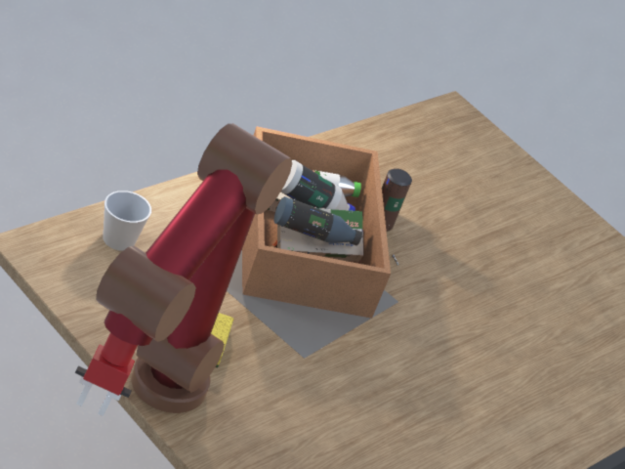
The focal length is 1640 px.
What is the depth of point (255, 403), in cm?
292.3
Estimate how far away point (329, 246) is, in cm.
321.1
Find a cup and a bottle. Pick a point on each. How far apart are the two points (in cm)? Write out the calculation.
Cup: pixel (124, 219), depth ~ 315.9 cm
Bottle: pixel (314, 223), depth ~ 315.4 cm
Gap in the image plane ~ 36.8 cm
Depth gap = 315.9 - 315.4 = 0.5 cm
Total distance = sqrt(gap in the image plane**2 + depth gap**2) = sqrt(36.8**2 + 0.5**2) = 36.8 cm
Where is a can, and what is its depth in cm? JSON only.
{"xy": [395, 194], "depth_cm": 333.0}
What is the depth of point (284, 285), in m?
3.119
